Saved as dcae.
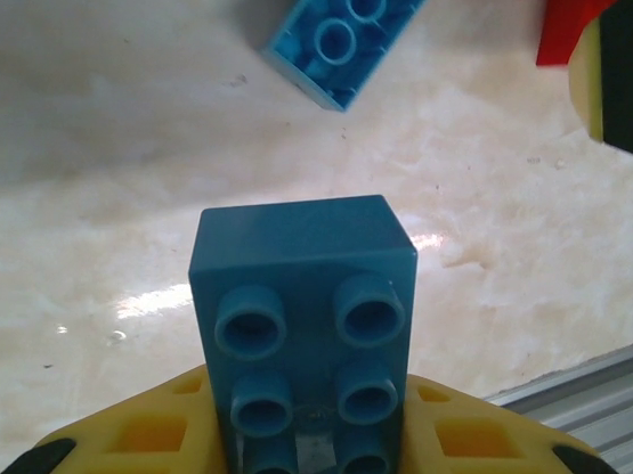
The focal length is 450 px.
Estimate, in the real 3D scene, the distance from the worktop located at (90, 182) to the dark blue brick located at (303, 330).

4.5 inches

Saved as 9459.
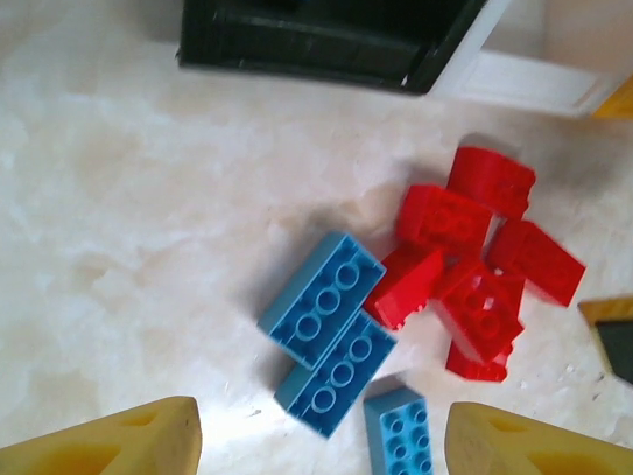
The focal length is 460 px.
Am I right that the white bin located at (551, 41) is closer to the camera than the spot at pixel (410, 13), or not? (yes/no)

No

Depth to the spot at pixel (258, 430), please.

9.5 inches

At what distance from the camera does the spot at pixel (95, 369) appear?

8.2 inches

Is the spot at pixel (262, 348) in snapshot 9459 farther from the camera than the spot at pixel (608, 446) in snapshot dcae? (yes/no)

No

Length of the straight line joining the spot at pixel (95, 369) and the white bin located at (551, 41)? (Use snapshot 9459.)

12.7 inches

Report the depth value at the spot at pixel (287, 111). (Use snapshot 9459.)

9.2 inches

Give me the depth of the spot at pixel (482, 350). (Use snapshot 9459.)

9.5 inches

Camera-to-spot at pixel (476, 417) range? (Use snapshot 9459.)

3.2 inches

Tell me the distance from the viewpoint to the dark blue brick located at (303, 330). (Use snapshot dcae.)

2.7 inches

